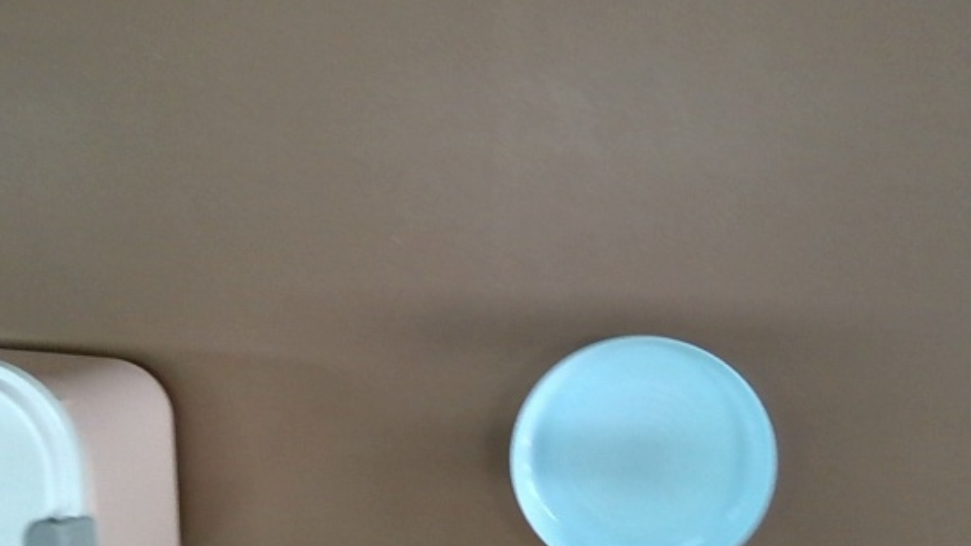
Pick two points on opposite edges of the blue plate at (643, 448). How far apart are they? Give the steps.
Physical size ~ 18.7 cm
Edges: (525, 401), (760, 518)
Apparent size = sqrt((760 - 525)**2 + (518 - 401)**2) = 263 px
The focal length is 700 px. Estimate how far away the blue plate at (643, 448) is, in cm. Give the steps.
Depth = focal length * physical size / apparent size = 700 * 18.7 / 263 = 49.8 cm
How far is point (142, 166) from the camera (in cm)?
50.5
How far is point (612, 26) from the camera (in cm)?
45.8
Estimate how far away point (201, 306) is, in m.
0.521
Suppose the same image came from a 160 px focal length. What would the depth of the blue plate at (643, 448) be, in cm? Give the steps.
Depth = focal length * physical size / apparent size = 160 * 18.7 / 263 = 11.4 cm
